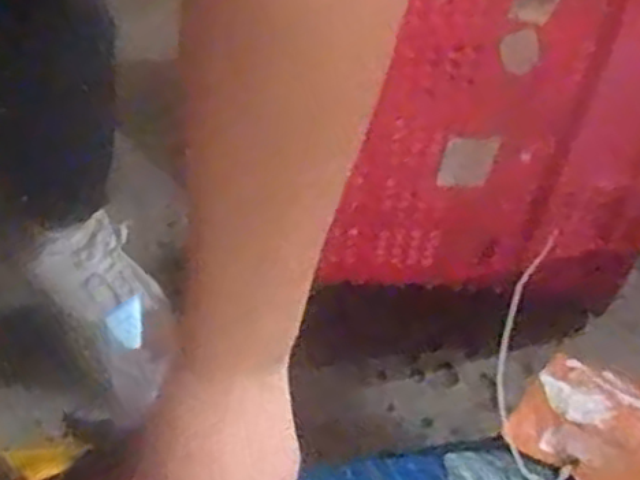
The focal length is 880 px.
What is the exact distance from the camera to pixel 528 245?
817 mm

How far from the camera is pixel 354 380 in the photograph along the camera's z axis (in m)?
0.87

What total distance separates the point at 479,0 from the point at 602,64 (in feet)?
0.36

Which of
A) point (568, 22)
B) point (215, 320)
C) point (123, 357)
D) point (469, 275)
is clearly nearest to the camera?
point (215, 320)

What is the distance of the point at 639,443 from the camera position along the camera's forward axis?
19.31 inches

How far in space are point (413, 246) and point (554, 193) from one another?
13.5 cm

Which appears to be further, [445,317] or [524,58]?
[445,317]

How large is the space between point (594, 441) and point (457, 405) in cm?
35.6

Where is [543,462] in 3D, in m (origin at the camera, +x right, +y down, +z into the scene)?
(0.120, 0.122, 0.492)

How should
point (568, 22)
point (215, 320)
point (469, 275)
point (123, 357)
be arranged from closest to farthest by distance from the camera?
point (215, 320) < point (568, 22) < point (123, 357) < point (469, 275)

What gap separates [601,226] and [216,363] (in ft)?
1.67

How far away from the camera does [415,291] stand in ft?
2.91

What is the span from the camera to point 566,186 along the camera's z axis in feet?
2.48

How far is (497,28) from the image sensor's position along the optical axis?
62.6 cm

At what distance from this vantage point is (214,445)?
381mm

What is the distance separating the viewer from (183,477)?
0.38 meters

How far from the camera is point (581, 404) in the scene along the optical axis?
0.51 meters

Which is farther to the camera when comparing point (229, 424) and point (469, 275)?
point (469, 275)

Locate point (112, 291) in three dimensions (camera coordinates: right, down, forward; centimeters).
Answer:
(-18.8, 4.7, 78.3)

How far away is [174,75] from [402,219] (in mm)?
488

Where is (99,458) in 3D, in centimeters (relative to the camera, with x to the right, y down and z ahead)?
(-11.7, 11.6, 45.1)

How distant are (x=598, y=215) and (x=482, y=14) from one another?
0.818ft

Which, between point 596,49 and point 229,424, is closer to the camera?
point 229,424
